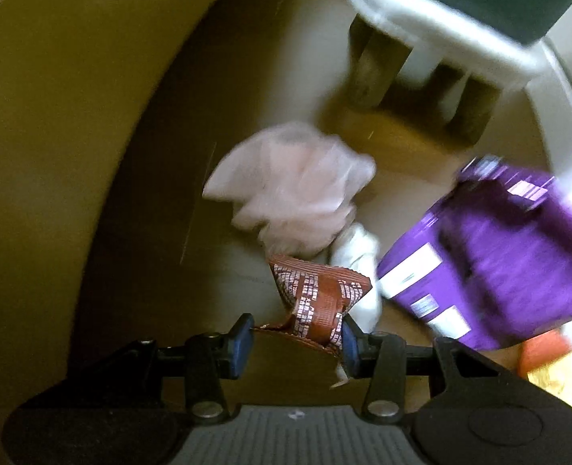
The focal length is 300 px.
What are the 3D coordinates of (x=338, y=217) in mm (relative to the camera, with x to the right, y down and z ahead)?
(41, -12, 231)

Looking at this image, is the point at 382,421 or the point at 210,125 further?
the point at 210,125

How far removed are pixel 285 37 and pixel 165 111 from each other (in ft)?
0.650

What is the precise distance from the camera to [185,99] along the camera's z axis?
12.20 inches

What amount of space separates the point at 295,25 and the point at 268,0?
9.2 cm

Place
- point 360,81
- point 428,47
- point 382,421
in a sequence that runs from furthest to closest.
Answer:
point 360,81, point 428,47, point 382,421

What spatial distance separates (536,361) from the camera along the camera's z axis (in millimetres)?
224

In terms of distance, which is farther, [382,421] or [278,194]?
[278,194]

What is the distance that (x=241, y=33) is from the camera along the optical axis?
0.350 metres

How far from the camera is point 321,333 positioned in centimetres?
12.7

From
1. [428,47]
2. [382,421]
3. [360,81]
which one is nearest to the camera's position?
[382,421]

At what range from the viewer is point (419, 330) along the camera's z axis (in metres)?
0.245

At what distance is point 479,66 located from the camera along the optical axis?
0.707 ft

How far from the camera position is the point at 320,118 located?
1.033ft

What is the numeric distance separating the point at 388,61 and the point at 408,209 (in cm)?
16.2

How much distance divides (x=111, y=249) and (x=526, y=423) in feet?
1.028

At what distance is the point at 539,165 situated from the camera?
1.087ft

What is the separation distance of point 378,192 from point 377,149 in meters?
0.052

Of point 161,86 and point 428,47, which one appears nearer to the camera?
point 428,47

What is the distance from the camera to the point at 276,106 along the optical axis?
316mm

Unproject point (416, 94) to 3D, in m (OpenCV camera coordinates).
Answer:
(0.171, -0.188, 0.344)

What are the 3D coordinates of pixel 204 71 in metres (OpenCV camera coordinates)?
(-0.101, -0.199, 0.324)

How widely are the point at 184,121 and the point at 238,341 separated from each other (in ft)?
0.901
